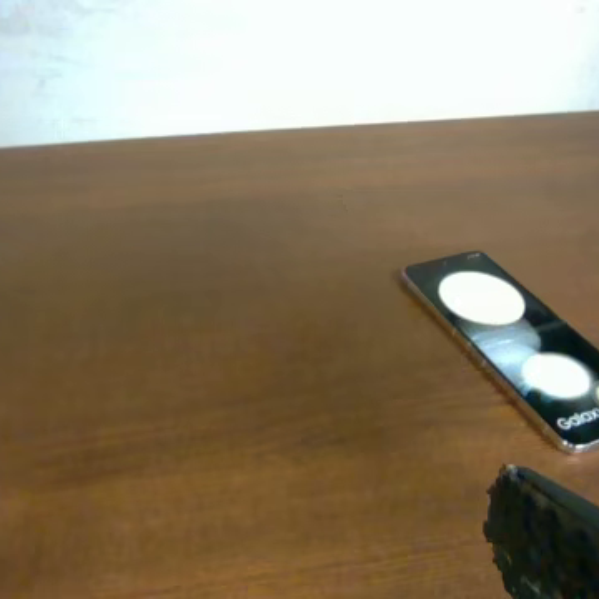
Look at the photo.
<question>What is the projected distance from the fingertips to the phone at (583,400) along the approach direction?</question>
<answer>approximately 17.4 cm</answer>
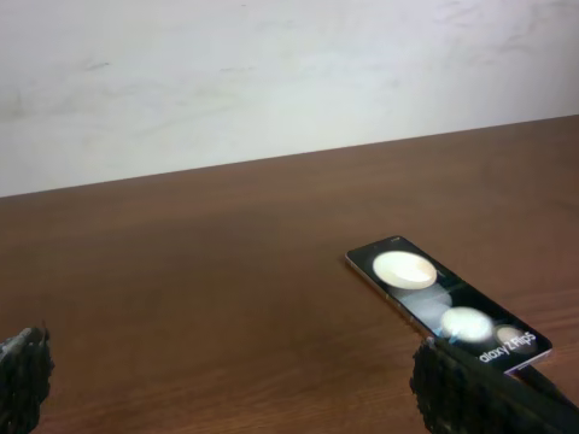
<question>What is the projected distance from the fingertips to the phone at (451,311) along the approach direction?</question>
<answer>approximately 18.2 cm</answer>
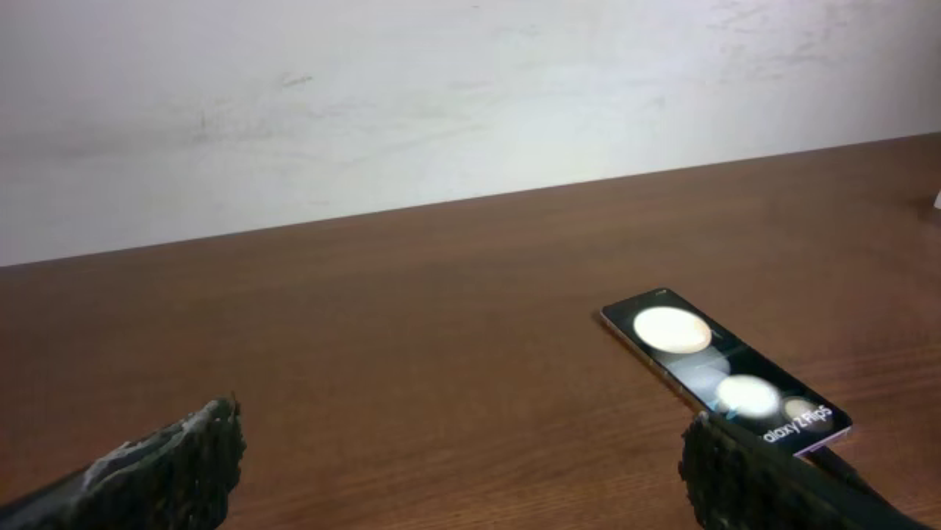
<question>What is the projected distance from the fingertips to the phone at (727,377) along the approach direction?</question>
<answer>approximately 18.6 cm</answer>
